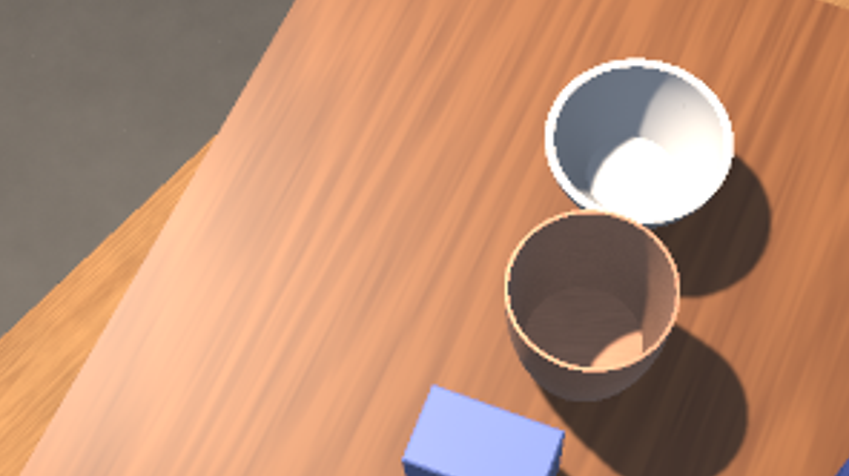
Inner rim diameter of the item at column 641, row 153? Approx. 0.075 meters.
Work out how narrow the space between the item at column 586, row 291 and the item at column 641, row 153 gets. Approx. 0.009 meters.
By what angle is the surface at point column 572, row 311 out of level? Approx. 0 deg.
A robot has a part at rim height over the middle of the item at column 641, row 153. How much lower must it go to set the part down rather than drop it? Approx. 0.034 meters.
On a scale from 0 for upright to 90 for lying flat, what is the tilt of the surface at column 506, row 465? Approx. 90 deg.
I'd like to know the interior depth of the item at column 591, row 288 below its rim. Approx. 0.061 meters.
